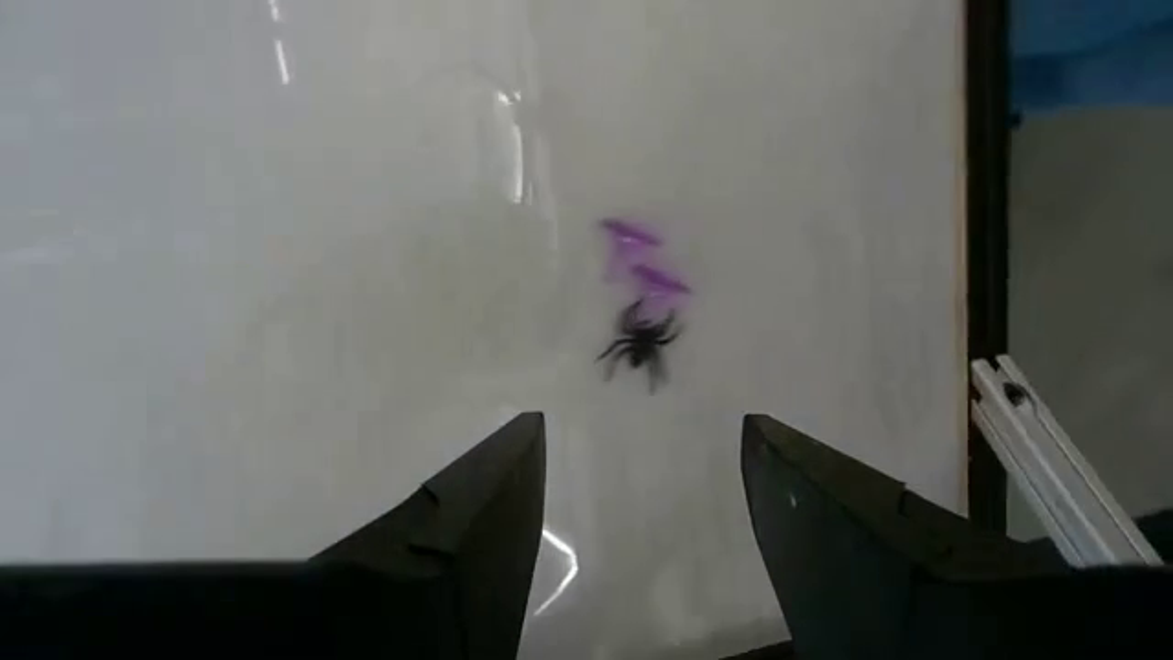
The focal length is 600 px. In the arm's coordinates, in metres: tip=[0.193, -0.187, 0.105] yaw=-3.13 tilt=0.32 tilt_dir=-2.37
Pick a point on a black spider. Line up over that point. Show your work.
Black spider: at (638, 345)
Where the gripper would land: (548, 349)
Gap right in the picture: about 0.034 m
Gap up in the picture: about 0.000 m
Picture right, in the arm's axes = (cos(yaw), sin(yaw)) = (cos(-3.13), sin(-3.13)) = (-1.000, -0.012)
Picture up, in the arm's axes = (-sin(yaw), cos(yaw)) = (0.012, -1.000)
Move = gap right * picture right + gap up * picture up = 0.034 * (-1.000, -0.012) + 0.000 * (0.012, -1.000) = (-0.034, 0.000) m
Goal = tip + move = (0.193, -0.187) + (-0.034, 0.000) = (0.159, -0.187) m
Distance to move = sqrt((-0.034)^2 + 0.000^2) = 0.034 m
Lined up before moving (within 0.02 m)? 0.034 >= 0.02, so no
